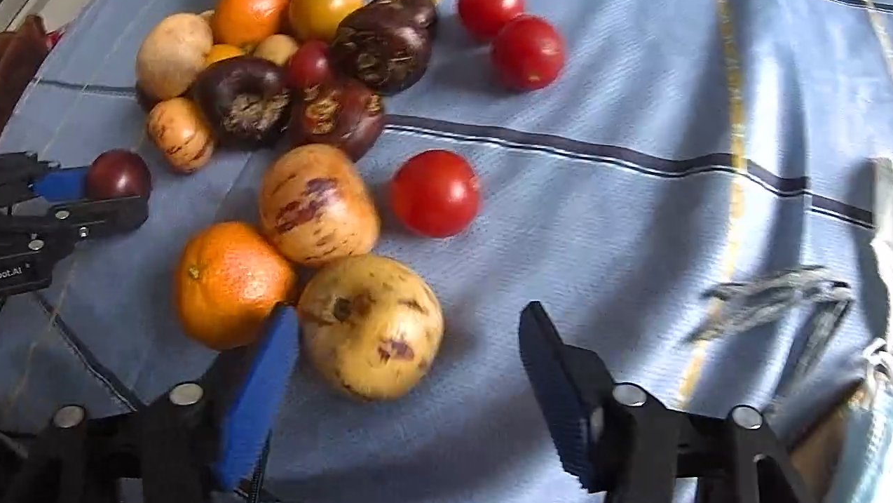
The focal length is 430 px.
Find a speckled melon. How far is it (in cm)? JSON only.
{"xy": [369, 324], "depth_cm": 11.0}
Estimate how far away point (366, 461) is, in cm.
12.5
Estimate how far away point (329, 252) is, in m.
0.133
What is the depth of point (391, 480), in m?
0.119
